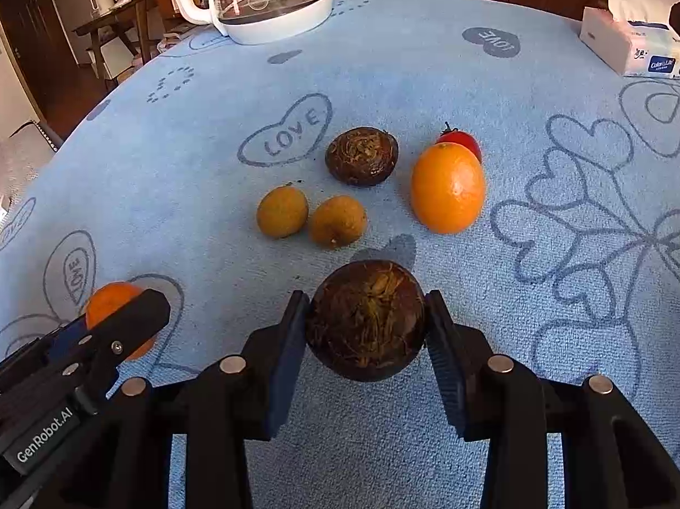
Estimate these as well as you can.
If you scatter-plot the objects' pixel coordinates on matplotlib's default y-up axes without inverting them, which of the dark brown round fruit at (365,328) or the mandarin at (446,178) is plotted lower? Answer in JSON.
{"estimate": "the mandarin"}
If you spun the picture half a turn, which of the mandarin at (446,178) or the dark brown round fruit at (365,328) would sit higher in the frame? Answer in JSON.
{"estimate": "the dark brown round fruit"}
